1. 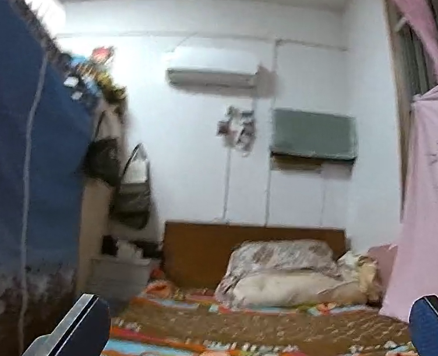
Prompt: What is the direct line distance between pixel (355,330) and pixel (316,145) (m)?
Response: 1.79 m

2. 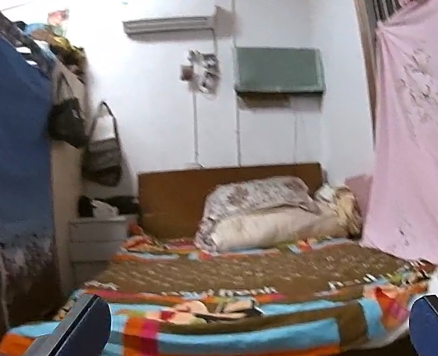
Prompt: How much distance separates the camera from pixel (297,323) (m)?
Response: 0.73 m

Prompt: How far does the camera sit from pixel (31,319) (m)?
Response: 1.43 m

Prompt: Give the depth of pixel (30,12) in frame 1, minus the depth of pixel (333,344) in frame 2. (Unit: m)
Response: 0.53 m

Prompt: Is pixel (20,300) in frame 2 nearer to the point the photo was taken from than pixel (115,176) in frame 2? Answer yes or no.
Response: yes

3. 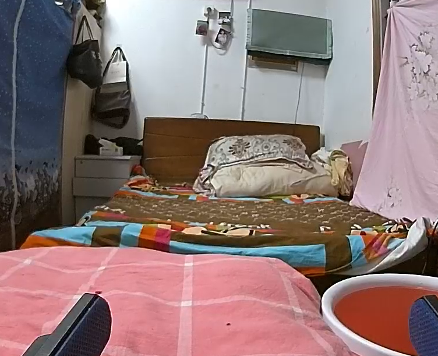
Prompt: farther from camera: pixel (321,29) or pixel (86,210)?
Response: pixel (321,29)

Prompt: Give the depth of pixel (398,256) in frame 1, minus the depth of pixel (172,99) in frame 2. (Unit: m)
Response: -1.06 m

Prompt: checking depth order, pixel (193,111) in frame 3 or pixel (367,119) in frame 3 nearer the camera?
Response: pixel (367,119) in frame 3

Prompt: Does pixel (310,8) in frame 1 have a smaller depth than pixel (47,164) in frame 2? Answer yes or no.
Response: no

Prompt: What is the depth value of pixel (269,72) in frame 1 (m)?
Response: 3.11 m

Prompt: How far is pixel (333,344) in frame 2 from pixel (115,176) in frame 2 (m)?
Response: 2.32 m

